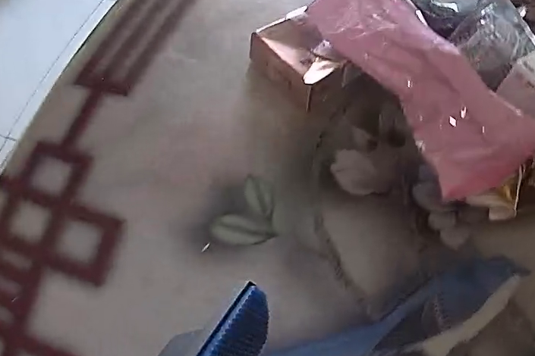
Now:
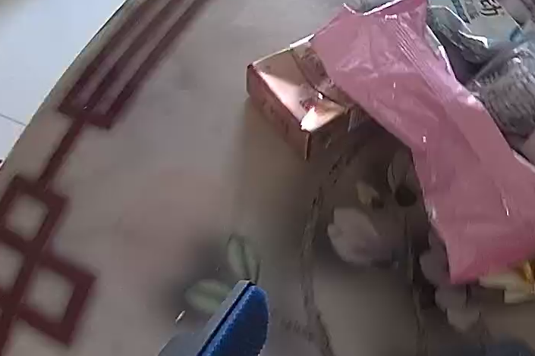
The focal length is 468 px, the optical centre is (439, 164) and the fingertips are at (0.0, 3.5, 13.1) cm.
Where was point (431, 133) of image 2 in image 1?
[415, 78]
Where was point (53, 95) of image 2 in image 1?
[67, 72]
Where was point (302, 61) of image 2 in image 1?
[299, 28]
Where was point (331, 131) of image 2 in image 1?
[328, 85]
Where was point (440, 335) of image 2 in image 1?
[436, 252]
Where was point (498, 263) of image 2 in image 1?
[482, 182]
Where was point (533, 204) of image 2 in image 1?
[508, 132]
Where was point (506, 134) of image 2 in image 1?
[481, 77]
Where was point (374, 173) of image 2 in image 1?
[366, 120]
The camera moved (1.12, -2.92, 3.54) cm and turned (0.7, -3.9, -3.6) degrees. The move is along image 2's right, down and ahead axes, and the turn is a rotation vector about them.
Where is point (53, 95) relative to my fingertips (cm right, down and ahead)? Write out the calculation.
In image 1: (67, 72)
Lens distortion: too large to triangulate
Depth ≈ 19.3 cm
Right of the camera ≈ -21.6 cm
Down from the camera ≈ -3.8 cm
Offset = (right, down, depth) - fingertips = (-21.6, -3.8, 19.3) - (0.0, 3.5, 13.1) = (-21.6, -7.3, 6.2) cm
Between the fingers? no
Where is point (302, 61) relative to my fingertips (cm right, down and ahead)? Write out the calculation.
In image 1: (299, 28)
Lens distortion: too large to triangulate
Depth ≈ 23.6 cm
Right of the camera ≈ -7.3 cm
Down from the camera ≈ -5.4 cm
Offset = (right, down, depth) - fingertips = (-7.3, -5.4, 23.6) - (0.0, 3.5, 13.1) = (-7.3, -8.9, 10.5) cm
Between the fingers? no
